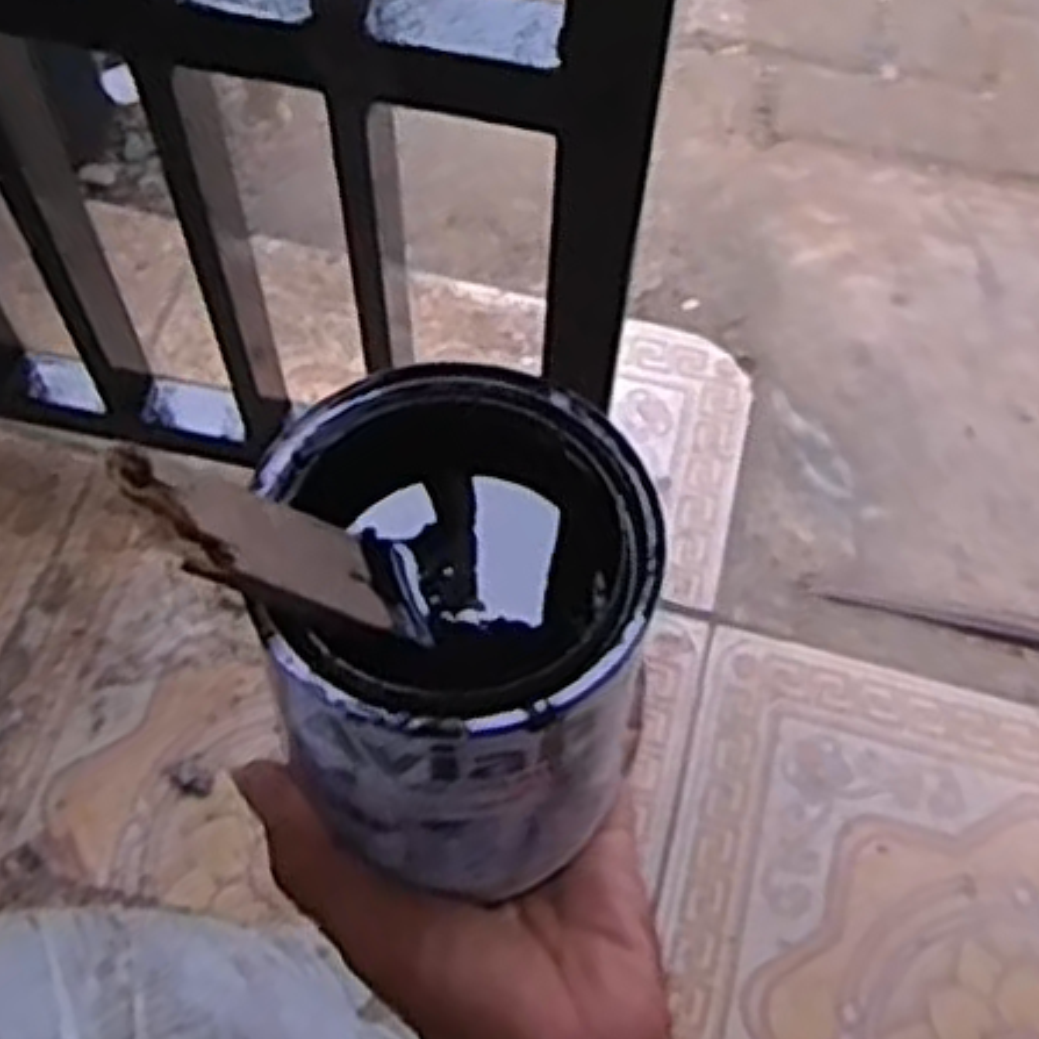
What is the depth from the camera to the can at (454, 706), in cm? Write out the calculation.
Edge pixels: (458, 363), (458, 900)
Real span across the line of sight ~ 14.8 cm
Span in pixels = 900 - 363 = 537 px
Focal length ~ 1390 px
Distance = focal length * real span / span in pixels = 1390 * 14.8 / 537 = 38.3 cm
